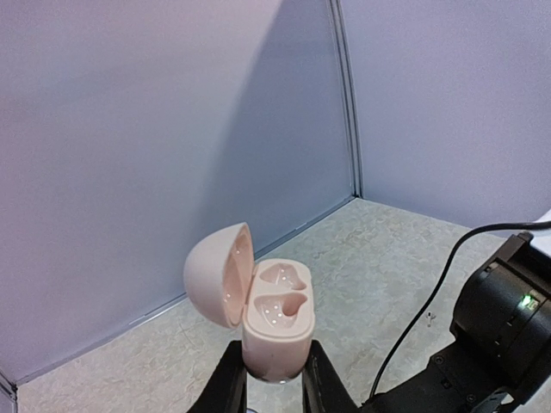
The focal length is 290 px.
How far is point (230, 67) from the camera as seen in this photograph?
2.030 ft

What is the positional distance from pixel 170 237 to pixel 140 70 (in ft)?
1.185

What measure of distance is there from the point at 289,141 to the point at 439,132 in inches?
16.55

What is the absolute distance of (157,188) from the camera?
57.8cm

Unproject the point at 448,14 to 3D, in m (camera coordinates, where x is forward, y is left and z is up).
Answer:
(0.535, -0.439, 0.470)

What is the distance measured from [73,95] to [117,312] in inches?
18.29

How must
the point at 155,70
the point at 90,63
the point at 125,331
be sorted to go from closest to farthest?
the point at 90,63, the point at 155,70, the point at 125,331

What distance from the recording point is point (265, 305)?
0.275 feet

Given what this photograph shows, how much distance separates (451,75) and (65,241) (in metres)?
0.959

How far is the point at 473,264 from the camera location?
21.18 inches

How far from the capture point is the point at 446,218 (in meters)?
0.778

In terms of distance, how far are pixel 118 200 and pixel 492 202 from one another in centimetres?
90.6

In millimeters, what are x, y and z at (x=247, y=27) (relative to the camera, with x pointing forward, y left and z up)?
(616, 61, 421)

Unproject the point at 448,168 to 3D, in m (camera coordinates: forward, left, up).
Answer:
(0.718, -0.494, 0.096)

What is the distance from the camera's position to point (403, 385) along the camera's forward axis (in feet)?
0.486

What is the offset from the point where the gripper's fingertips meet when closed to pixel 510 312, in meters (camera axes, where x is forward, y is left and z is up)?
(0.026, -0.132, -0.009)

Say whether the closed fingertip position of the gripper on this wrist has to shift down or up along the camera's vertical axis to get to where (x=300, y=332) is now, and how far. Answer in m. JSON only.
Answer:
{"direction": "up", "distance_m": 0.018}

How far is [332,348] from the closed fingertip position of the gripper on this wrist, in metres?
0.415

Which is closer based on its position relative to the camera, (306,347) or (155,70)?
(306,347)

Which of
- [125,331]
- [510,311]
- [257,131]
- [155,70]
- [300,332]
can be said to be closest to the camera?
[300,332]

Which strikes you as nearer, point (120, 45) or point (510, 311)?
point (510, 311)

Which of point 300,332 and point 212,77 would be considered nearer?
point 300,332

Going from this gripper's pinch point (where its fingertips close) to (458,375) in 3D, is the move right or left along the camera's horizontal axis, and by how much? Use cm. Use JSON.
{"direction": "right", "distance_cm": 11.9}

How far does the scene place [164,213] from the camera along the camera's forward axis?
597 millimetres

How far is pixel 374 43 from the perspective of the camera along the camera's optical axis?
0.738 metres

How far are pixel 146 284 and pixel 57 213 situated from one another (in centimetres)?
25.3

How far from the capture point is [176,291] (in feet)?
2.135
